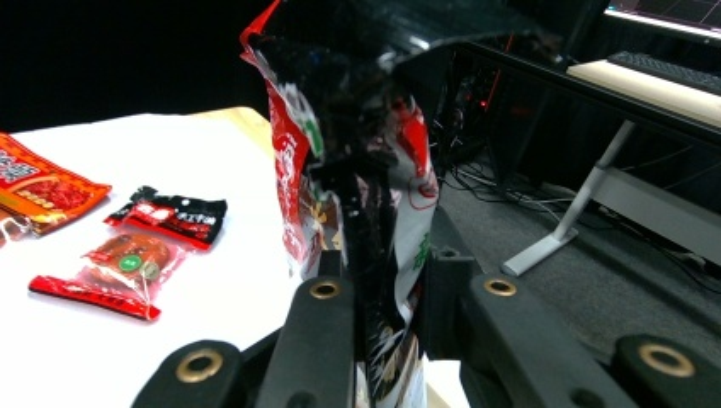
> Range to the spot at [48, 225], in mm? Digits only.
367
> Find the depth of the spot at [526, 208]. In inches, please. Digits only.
69.9
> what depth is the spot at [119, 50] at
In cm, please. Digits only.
82.5
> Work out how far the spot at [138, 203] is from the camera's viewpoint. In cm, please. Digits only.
40.6
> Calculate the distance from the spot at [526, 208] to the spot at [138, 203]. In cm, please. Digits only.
172.7
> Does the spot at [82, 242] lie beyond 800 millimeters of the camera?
No.
